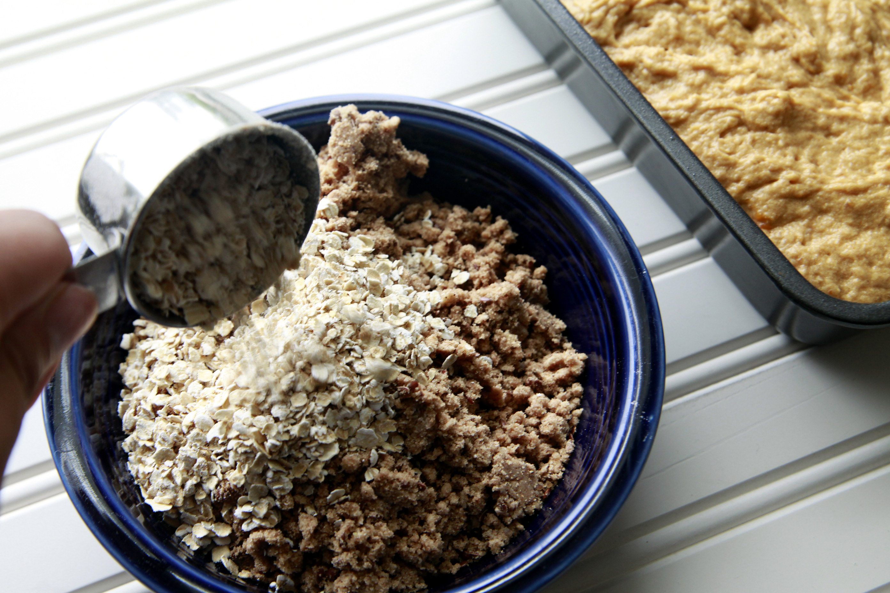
| gripper opening for the metal measuring cup | 0.07 meters |
| the measuring cup handle depth estimate | 0.24 meters |
| depth at the metal measuring cup | 0.24 meters |
